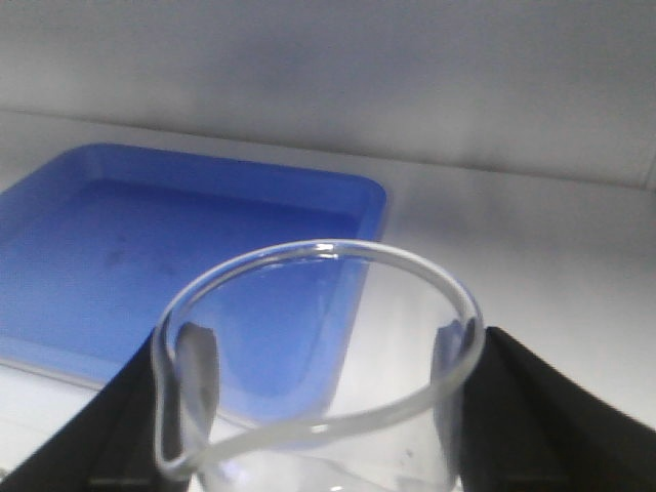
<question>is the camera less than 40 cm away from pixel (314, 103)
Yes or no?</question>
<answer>No</answer>
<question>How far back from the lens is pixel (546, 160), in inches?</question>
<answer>The camera is 21 in from pixel (546, 160).</answer>
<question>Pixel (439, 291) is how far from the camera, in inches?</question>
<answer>It's about 4 in away.</answer>
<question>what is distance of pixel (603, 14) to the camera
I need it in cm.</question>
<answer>45 cm or so.</answer>
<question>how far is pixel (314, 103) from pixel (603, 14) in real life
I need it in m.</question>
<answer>It comes to 0.29 m.</answer>
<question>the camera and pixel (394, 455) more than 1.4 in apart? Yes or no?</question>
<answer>Yes</answer>
